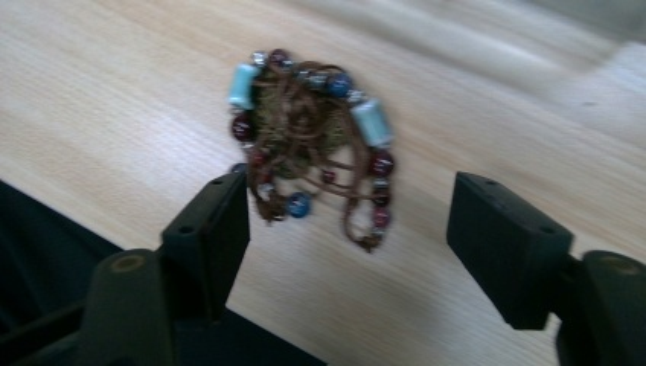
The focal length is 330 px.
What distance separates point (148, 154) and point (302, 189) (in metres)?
0.068

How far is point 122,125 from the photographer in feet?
0.456

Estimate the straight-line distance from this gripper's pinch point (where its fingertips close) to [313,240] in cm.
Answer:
2.7

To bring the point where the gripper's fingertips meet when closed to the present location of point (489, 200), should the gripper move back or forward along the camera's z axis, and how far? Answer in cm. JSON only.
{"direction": "back", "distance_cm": 3.3}

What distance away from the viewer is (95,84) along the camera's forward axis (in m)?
0.139

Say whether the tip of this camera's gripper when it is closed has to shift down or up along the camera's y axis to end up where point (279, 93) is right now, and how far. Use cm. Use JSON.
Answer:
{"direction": "up", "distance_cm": 3.7}

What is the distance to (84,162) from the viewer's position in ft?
0.472

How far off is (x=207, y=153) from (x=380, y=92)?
0.072 meters

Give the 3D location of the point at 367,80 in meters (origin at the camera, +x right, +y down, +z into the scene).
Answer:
(0.017, -0.037, 0.120)

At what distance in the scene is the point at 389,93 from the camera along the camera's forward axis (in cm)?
12.0

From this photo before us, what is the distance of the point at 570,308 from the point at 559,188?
6.4 centimetres

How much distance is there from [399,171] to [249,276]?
2.93 inches

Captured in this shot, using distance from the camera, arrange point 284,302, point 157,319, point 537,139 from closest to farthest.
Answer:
point 157,319 → point 537,139 → point 284,302

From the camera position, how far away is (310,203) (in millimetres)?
125

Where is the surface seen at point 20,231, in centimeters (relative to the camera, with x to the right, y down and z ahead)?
(-18.6, 3.0, 20.2)

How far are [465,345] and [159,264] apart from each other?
0.115 metres

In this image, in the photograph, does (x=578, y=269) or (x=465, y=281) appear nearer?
(x=578, y=269)

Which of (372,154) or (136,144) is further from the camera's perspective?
(136,144)

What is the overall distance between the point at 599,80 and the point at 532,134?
26 millimetres

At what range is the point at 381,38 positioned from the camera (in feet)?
0.387

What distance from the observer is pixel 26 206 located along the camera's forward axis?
19.3 centimetres

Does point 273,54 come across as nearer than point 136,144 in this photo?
Yes

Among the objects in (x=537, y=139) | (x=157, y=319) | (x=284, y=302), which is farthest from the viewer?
(x=284, y=302)

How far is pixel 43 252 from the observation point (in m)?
0.200

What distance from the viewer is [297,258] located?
13.3cm

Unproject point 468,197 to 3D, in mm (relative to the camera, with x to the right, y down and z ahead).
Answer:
(38, 4, 86)

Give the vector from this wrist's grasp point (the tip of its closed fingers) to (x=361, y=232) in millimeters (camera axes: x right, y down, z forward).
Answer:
(6, 12, 14)
